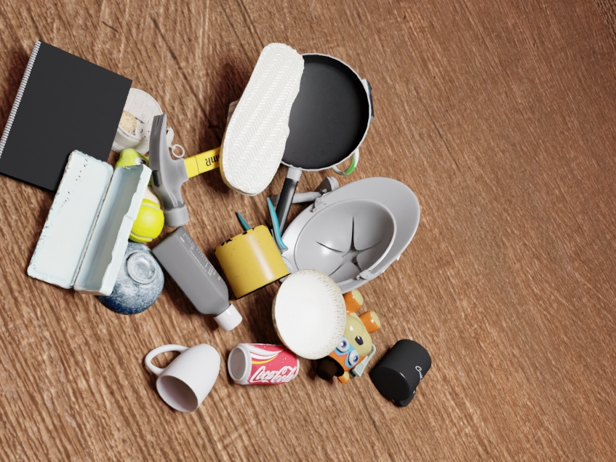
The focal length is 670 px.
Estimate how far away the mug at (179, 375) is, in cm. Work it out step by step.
Opposite edges: (143, 361), (220, 361)
Actual size ≈ 11.4 cm
Size in pixels = 220 - 143 = 77 px
Depth = focal length * actual size / size in pixels = 670 * 11.4 / 77 = 99.2 cm
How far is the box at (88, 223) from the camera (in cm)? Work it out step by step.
Opposite edges: (104, 161), (64, 288)
Actual size ≈ 18.8 cm
Size in pixels = sqrt((104 - 64)^2 + (288 - 161)^2) = 133 px
Depth = focal length * actual size / size in pixels = 670 * 18.8 / 133 = 94.7 cm
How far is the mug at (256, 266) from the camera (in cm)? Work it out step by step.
Opposite edges: (223, 273), (278, 247)
Actual size ≈ 10.0 cm
Size in pixels = sqrt((278 - 223)^2 + (273 - 247)^2) = 61 px
Depth = focal length * actual size / size in pixels = 670 * 10.0 / 61 = 109.8 cm
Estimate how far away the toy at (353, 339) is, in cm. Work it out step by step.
Opposite edges: (358, 291), (324, 379)
Actual size ≈ 16.7 cm
Size in pixels = sqrt((358 - 324)^2 + (379 - 291)^2) = 94 px
Depth = focal length * actual size / size in pixels = 670 * 16.7 / 94 = 119.0 cm
